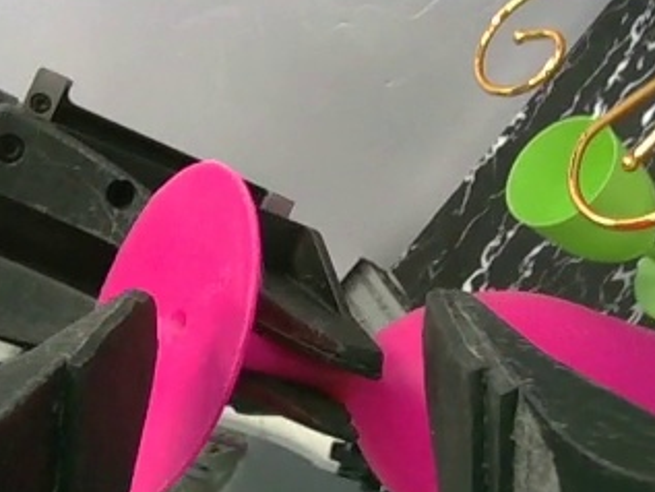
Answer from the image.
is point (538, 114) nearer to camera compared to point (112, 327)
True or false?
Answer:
False.
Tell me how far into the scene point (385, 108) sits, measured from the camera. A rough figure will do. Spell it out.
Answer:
Thirty-three inches.
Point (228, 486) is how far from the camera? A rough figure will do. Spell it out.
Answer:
Thirty-six inches.
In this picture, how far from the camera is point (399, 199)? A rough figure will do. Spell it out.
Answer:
Thirty-five inches.
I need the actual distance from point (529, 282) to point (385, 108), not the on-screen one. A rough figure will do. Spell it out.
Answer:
Nine inches.
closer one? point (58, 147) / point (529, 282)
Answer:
Point (58, 147).
